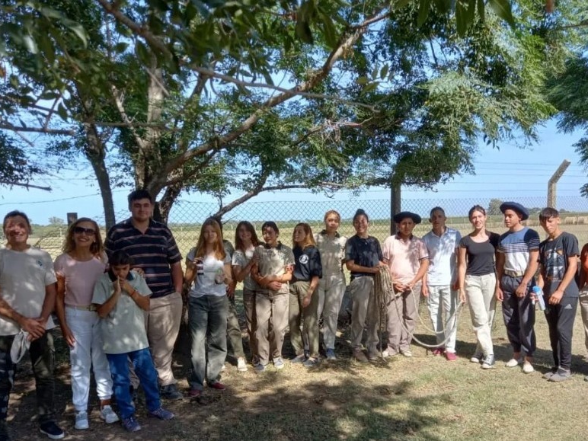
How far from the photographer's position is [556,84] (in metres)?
8.76

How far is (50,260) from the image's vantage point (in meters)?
3.93

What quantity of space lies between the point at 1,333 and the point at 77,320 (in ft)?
1.71

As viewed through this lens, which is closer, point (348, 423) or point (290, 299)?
point (348, 423)

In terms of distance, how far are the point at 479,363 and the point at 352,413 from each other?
1.97 metres

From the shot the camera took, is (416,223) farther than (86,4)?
Yes

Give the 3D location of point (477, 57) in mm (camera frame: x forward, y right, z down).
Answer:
(5602, 1886, -1678)

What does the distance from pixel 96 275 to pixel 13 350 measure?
751 millimetres

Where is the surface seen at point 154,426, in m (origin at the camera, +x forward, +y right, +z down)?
(4.15, -1.06, 1.56)

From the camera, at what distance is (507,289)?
5467mm

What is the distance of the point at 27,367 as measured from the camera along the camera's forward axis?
548 centimetres

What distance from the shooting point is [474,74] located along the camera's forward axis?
5.64 metres

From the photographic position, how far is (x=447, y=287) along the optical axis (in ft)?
19.5

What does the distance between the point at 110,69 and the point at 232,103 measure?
205 centimetres

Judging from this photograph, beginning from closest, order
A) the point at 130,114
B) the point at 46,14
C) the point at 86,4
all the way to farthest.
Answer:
1. the point at 46,14
2. the point at 86,4
3. the point at 130,114

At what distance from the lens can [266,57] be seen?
2651 mm

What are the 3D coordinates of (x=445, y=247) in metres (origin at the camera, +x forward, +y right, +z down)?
(5.99, 1.67, 0.30)

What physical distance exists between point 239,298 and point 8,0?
640cm

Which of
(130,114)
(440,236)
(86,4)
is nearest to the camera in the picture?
(86,4)

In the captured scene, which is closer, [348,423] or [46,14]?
[46,14]

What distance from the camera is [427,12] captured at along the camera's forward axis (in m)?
2.20

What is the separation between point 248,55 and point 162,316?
265 cm

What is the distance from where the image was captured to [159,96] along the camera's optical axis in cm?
485
